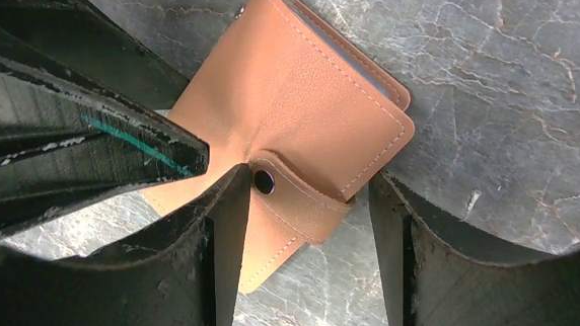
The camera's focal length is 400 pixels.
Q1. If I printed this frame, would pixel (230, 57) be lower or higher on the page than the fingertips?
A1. higher

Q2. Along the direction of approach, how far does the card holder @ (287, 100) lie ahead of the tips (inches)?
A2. 0.6 inches

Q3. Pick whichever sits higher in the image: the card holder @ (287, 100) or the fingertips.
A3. the card holder @ (287, 100)

